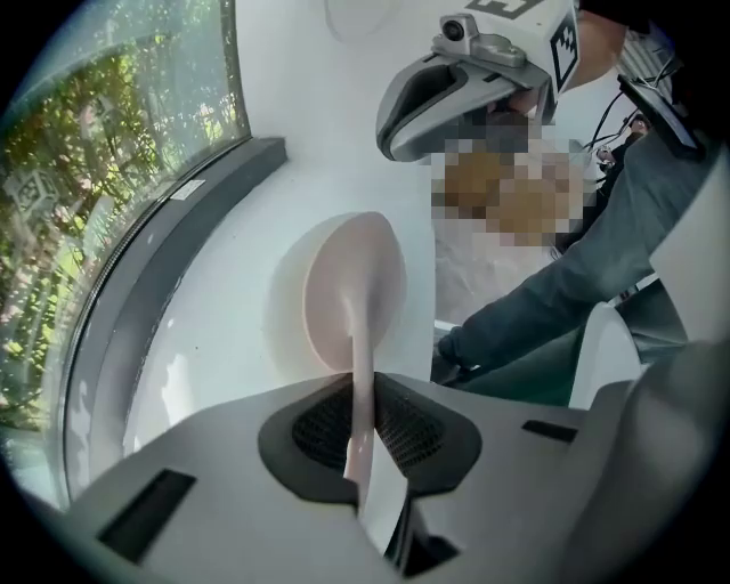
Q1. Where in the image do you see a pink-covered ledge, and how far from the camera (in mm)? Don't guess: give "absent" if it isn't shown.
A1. absent

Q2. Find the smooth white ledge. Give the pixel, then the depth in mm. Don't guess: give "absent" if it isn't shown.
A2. column 217, row 331, 128 mm

